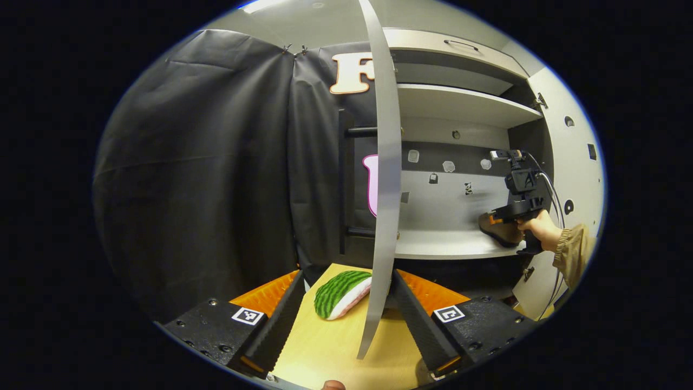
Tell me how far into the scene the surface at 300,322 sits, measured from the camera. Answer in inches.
16.5 in or so.
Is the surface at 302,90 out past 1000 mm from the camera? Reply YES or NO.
NO.
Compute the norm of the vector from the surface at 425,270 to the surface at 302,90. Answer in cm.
My estimate is 98.5 cm.
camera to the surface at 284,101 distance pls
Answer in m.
Close to 0.615 m.
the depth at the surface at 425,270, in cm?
Close to 53.7 cm.
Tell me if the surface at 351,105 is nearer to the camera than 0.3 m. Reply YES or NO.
NO.
